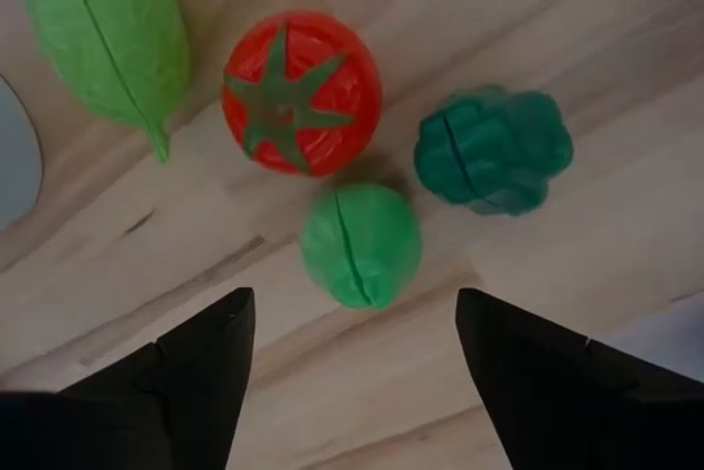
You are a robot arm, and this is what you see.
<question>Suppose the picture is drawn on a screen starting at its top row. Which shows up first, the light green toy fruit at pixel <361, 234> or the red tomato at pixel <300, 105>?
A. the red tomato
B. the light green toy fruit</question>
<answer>A.</answer>
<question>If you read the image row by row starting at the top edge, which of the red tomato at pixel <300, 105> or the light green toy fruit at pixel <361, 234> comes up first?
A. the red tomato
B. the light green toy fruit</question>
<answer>A.</answer>
